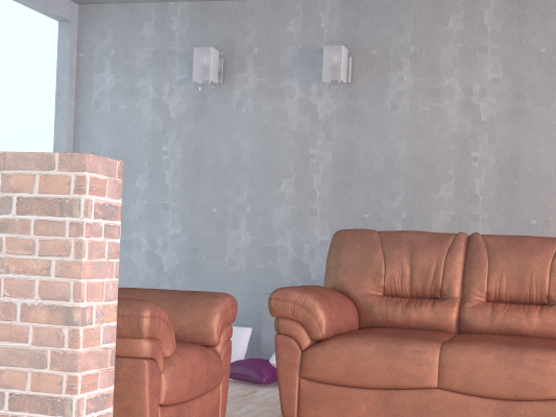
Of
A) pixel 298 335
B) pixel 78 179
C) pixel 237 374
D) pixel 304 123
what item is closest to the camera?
pixel 78 179

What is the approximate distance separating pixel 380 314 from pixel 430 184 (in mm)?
1381

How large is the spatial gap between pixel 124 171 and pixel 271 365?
182 centimetres

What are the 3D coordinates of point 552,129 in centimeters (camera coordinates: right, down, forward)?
(167, -48, 561)

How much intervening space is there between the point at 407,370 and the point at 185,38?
3243mm

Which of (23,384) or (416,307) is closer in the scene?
(23,384)

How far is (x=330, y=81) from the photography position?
6014 mm

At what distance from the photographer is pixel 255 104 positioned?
6223mm

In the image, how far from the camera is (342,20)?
6.06 m

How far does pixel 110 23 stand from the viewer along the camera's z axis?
21.6ft

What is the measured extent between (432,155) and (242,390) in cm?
189

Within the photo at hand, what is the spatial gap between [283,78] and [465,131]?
4.13 feet

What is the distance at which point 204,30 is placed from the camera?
6363mm

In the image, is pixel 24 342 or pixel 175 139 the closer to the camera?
pixel 24 342

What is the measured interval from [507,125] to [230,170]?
1842mm

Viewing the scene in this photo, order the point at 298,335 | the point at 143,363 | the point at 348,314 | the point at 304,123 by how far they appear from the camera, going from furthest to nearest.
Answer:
the point at 304,123 → the point at 348,314 → the point at 298,335 → the point at 143,363

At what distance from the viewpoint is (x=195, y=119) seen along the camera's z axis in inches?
250

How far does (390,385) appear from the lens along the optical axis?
4.07 metres

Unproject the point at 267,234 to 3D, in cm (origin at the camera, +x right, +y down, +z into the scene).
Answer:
(-7, 17, 614)

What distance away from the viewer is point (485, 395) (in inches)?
155

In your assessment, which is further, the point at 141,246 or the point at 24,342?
the point at 141,246

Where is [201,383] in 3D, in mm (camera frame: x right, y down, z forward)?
(-307, 705, 3714)

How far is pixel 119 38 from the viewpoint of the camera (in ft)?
21.5
